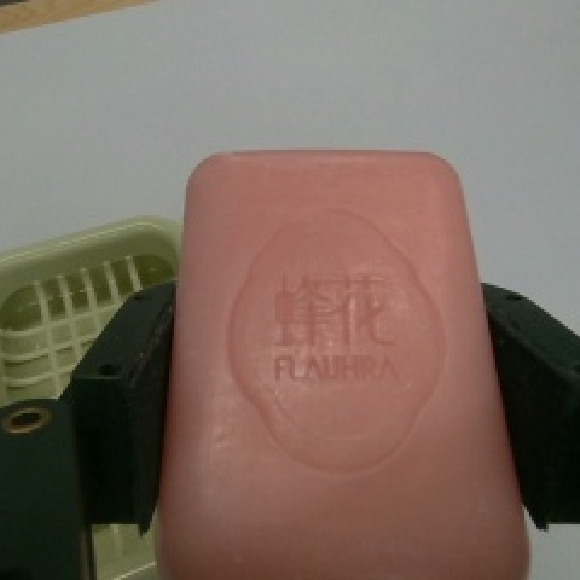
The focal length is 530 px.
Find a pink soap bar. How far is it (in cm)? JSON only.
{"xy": [339, 470], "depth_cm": 7.3}
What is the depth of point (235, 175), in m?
0.095
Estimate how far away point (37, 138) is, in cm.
26.6
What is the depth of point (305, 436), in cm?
7.5
